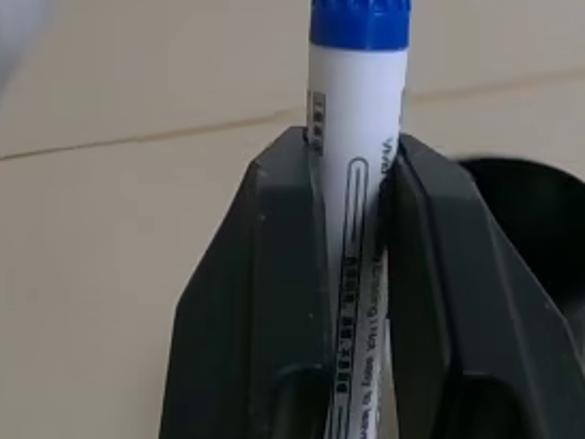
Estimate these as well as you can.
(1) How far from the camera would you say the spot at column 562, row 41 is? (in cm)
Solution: 52.2 centimetres
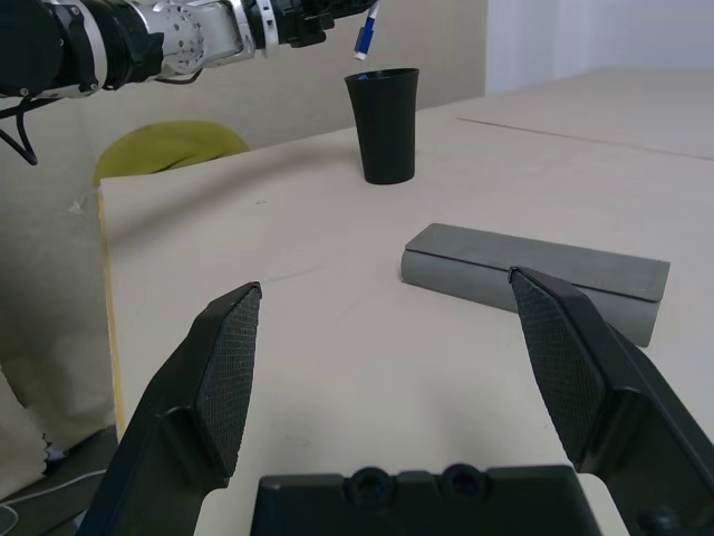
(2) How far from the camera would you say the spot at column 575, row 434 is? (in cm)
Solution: 8.9 centimetres
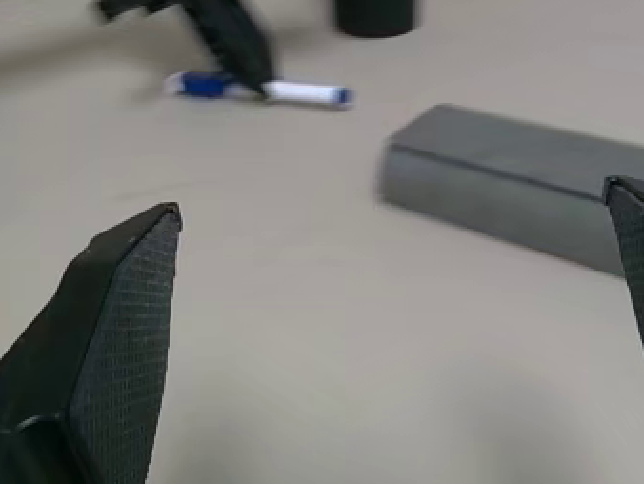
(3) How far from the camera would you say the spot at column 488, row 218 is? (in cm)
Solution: 28.1 centimetres
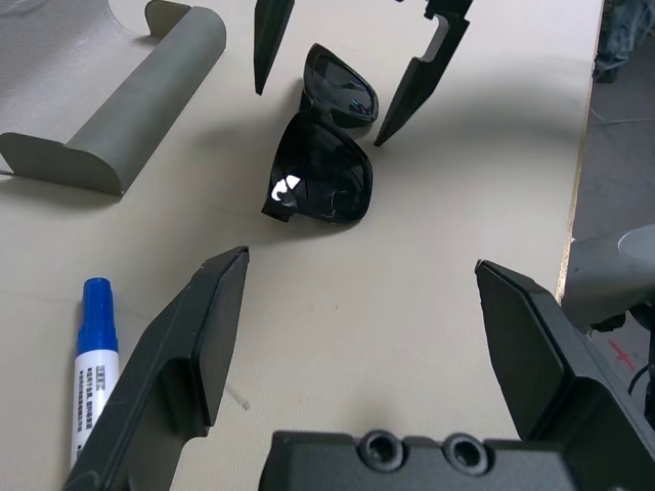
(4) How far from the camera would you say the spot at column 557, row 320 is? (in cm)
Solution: 9.0 centimetres
